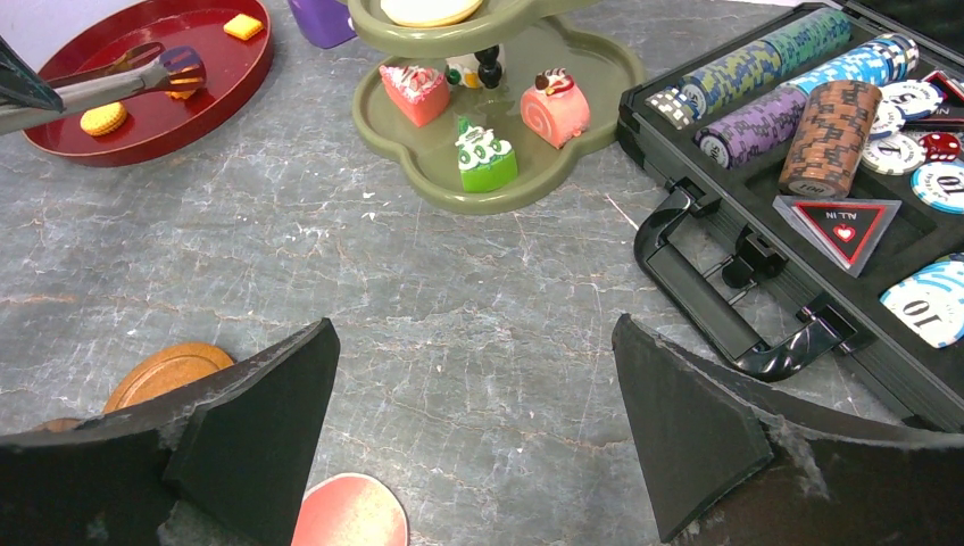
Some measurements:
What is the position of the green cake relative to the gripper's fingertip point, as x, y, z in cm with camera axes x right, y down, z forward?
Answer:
[0.8, -11.4, 24.6]
